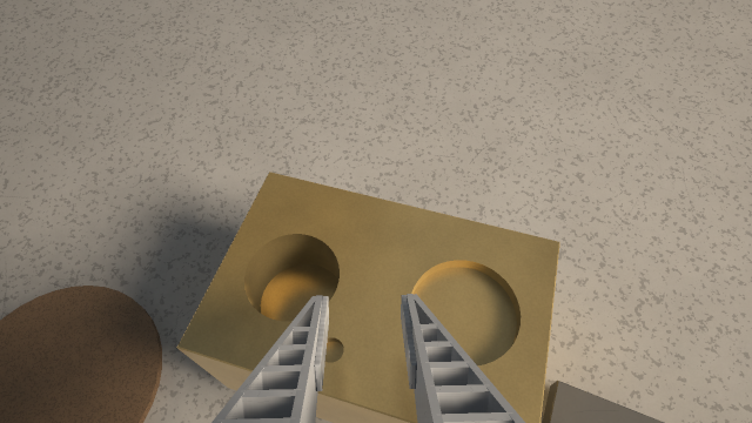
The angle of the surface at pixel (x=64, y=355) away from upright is 90°.
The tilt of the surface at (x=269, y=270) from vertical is 0°.
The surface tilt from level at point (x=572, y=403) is 0°.
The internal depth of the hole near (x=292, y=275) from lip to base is 0.027 metres.
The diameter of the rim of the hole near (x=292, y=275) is 0.036 metres.
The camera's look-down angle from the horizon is 58°.
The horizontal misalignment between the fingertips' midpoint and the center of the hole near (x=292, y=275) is 0.038 metres.
